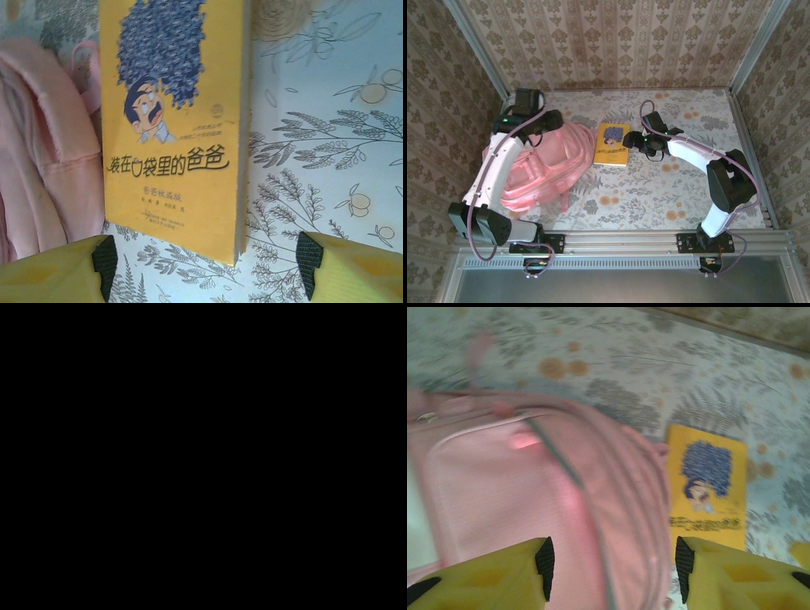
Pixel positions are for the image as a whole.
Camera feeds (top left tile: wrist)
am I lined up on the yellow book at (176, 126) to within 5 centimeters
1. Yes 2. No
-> 1
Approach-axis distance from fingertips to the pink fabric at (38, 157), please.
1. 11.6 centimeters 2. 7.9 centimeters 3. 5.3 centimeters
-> 1
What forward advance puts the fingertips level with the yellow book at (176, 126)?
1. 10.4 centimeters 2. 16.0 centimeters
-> 1
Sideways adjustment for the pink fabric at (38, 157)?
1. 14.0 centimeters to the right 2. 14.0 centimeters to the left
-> 2
